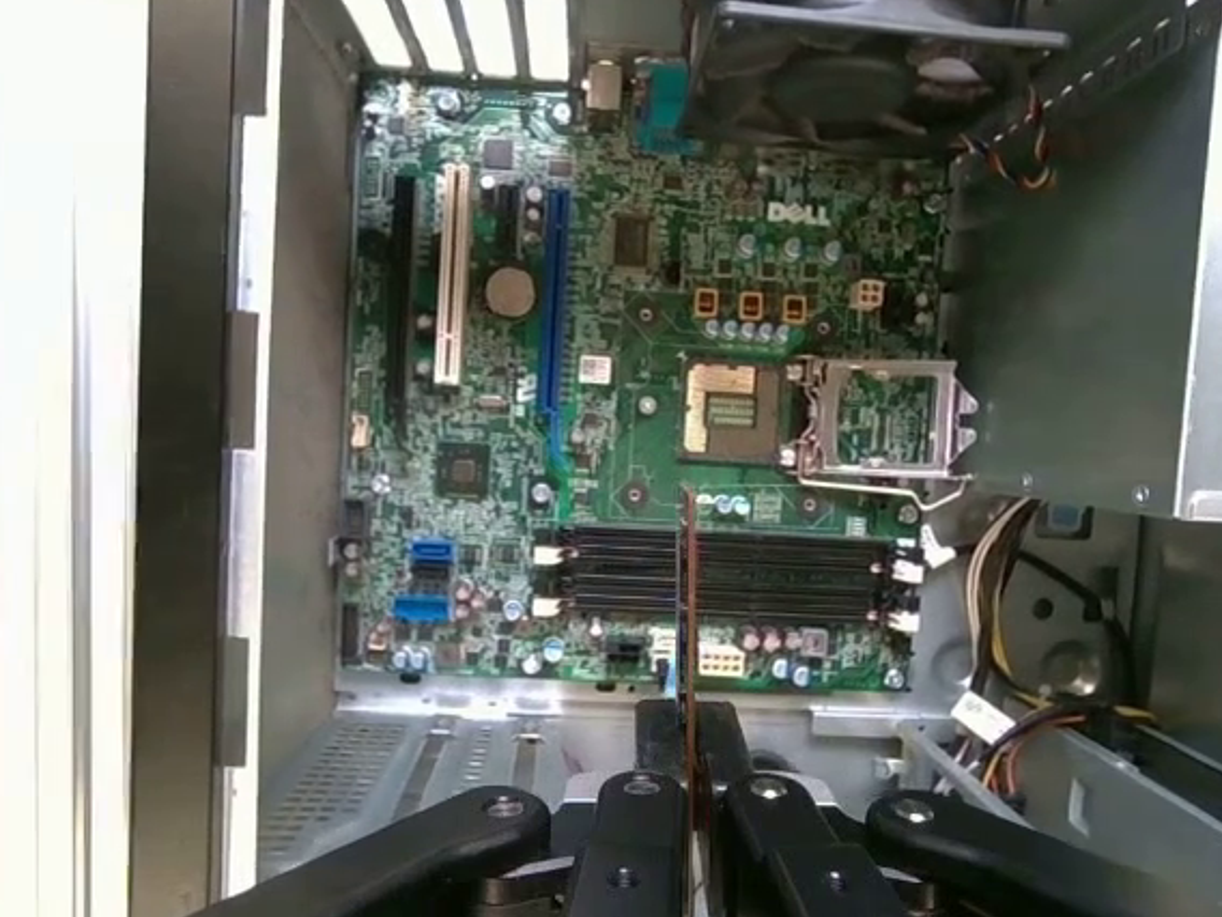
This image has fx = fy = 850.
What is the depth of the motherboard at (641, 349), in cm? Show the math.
True span: about 24.9 cm
Opposite edges: (631, 688), (651, 66)
Span in the image = sqrt((651 - 631)^2 + (688 - 66)^2) = 622 px
Depth = focal length * true span / span in the image = 850 * 24.9 / 622 = 34.0 cm
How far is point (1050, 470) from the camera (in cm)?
28.6
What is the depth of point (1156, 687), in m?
0.365
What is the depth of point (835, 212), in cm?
35.5
